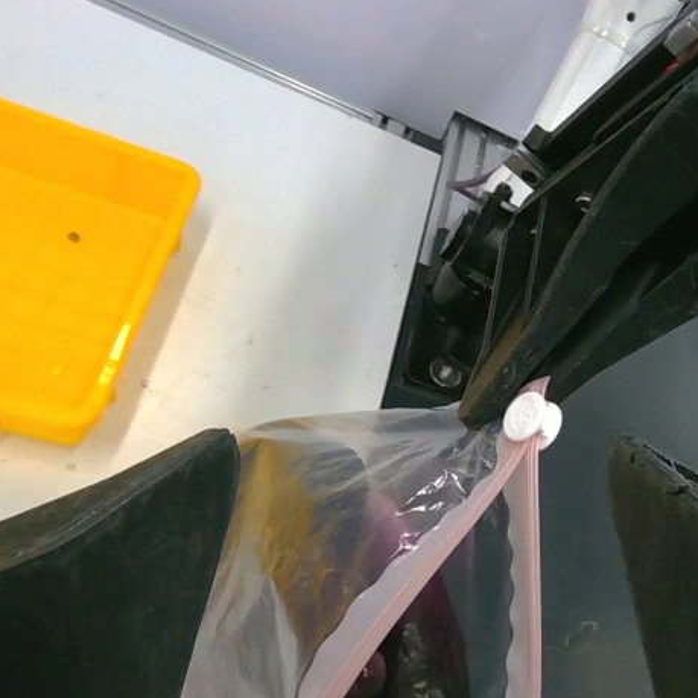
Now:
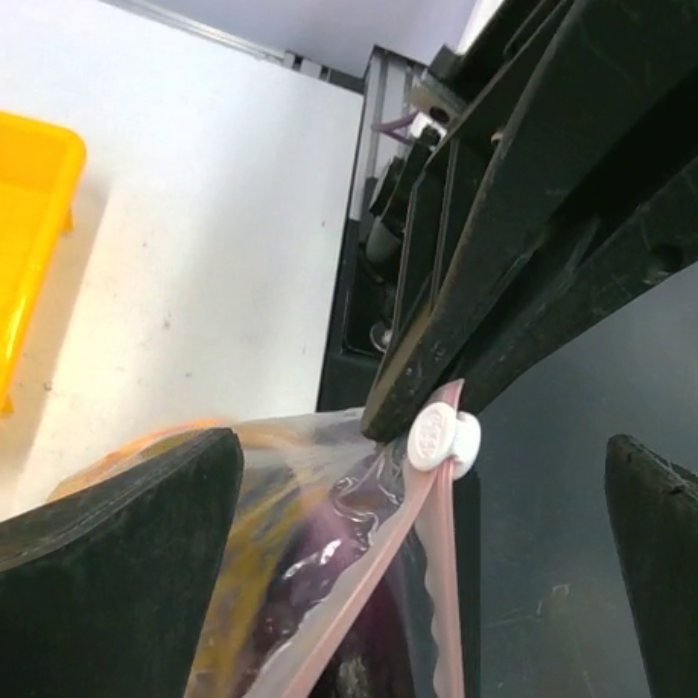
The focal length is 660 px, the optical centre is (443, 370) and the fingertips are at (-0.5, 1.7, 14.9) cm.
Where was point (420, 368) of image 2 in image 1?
[515, 368]
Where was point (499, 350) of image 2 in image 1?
[576, 358]
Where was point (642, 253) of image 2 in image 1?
[689, 290]
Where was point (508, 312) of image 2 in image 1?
[585, 330]
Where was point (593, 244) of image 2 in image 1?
[653, 282]
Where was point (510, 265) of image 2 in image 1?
[590, 294]
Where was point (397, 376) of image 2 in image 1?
[495, 374]
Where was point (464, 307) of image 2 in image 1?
[553, 323]
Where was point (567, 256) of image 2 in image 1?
[633, 290]
